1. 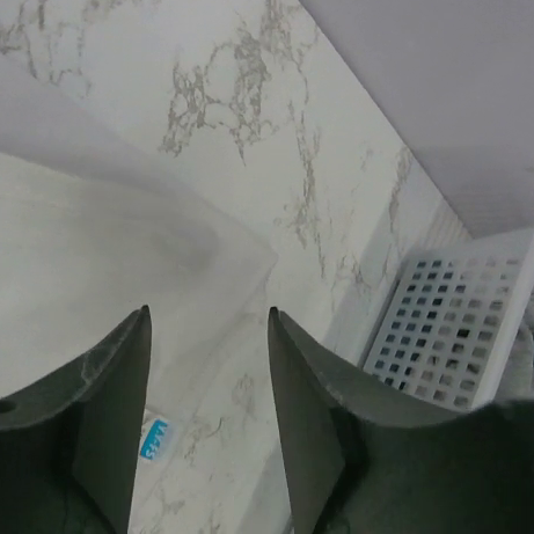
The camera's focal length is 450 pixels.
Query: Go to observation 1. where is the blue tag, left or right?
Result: Left.
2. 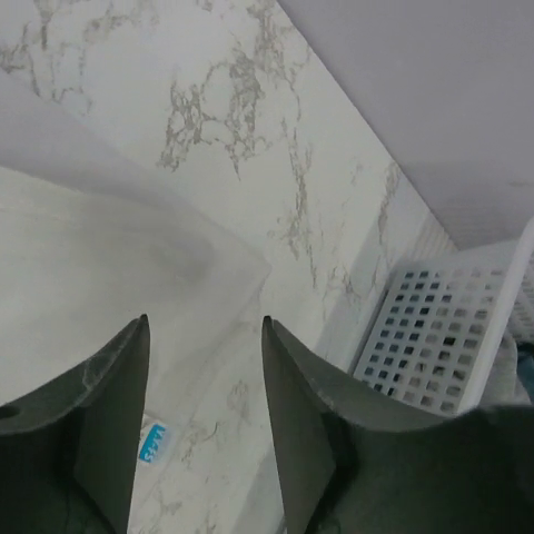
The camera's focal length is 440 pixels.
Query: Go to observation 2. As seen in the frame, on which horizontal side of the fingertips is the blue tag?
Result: Left.
